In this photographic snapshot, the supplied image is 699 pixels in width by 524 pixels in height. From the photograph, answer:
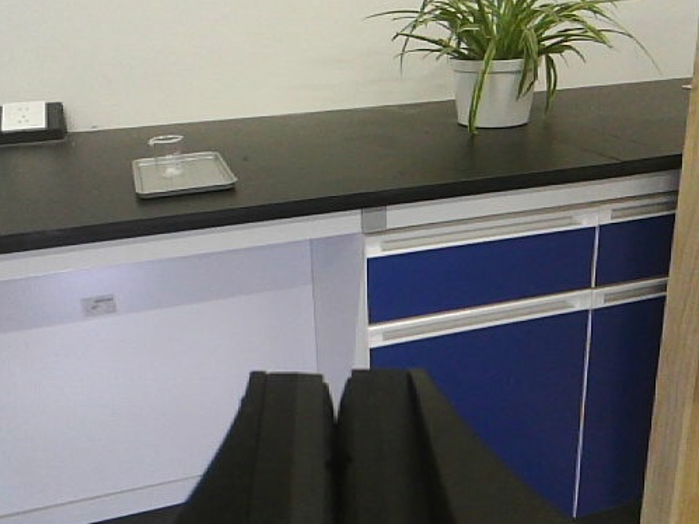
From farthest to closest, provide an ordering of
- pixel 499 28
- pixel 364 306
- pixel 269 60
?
1. pixel 269 60
2. pixel 499 28
3. pixel 364 306

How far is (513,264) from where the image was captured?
1104 millimetres

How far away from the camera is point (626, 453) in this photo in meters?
1.315

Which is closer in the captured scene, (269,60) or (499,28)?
(499,28)

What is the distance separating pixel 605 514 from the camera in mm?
1422

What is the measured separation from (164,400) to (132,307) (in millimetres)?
211

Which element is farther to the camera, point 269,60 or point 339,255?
point 269,60

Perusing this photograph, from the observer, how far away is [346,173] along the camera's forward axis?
42.30 inches

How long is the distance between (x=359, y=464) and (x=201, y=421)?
1.406m

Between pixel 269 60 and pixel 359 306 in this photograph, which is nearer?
pixel 359 306

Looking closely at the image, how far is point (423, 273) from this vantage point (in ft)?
3.485

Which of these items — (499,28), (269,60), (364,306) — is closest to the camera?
(364,306)

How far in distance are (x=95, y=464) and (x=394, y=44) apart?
114.6 cm

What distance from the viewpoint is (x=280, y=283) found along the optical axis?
1.381 metres

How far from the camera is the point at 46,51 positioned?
145.1 centimetres

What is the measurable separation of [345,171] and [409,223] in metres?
0.142

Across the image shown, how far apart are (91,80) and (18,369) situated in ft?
2.078

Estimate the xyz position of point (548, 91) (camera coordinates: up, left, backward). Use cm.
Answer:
(36.6, -42.5, -148.8)

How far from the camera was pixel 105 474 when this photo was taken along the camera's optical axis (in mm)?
1405

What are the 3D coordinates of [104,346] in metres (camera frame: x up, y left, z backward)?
(-0.161, 0.465, -1.316)

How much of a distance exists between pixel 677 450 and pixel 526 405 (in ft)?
0.803

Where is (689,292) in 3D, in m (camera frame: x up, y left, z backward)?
(-0.044, -0.508, -1.059)

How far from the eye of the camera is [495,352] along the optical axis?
1.145m
